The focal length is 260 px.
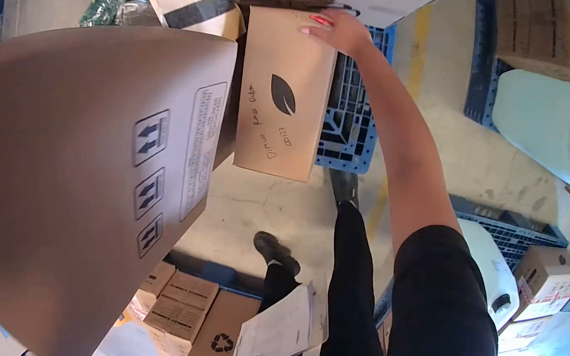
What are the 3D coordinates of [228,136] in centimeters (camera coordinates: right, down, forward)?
(-14.8, -11.2, 66.4)

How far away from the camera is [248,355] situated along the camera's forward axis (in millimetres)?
542

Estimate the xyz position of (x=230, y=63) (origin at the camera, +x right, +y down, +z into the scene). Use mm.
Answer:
(-70, -155, 313)

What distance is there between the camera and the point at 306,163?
0.56 meters

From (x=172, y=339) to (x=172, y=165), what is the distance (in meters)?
1.00

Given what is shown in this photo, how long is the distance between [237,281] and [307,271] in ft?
1.35

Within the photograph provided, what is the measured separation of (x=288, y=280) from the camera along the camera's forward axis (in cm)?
103.3

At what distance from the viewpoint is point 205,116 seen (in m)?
0.30

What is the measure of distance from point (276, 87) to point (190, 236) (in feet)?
3.54

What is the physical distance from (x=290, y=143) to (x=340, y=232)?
0.40m

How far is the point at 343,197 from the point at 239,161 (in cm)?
51.4

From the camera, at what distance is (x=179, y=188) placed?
306mm

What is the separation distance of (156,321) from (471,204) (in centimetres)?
145.5

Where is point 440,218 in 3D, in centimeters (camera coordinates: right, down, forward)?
(15.4, 3.7, 21.6)

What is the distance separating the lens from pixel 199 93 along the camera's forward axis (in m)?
0.26

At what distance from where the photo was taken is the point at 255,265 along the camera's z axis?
1309mm

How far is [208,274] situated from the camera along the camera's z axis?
1.30 meters

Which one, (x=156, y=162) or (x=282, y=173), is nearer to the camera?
(x=156, y=162)

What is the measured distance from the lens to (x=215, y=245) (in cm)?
130.1
